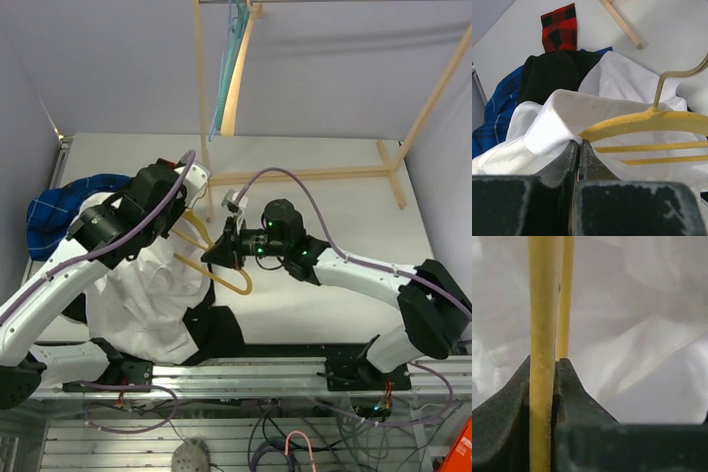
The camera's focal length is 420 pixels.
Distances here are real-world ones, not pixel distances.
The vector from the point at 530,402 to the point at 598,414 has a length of 0.016 metres.
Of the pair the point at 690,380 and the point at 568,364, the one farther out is the point at 690,380.
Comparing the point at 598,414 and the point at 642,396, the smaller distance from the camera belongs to the point at 598,414.
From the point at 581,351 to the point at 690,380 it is 0.071 metres.
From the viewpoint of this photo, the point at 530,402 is 0.097 metres away.
